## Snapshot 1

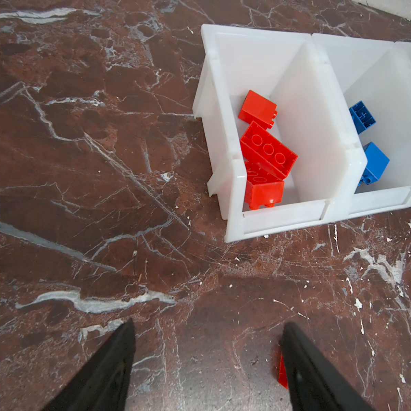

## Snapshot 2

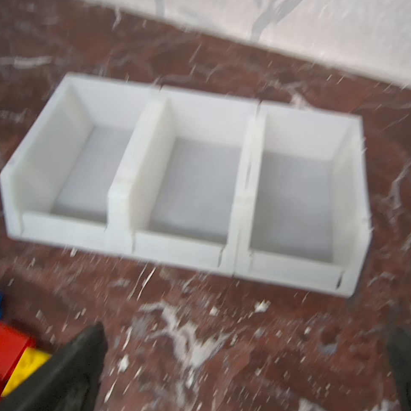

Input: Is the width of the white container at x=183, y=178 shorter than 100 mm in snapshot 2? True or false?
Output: false
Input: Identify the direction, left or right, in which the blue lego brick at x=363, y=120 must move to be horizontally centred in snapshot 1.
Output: left
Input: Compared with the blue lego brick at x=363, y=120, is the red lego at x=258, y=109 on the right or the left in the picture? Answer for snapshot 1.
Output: left
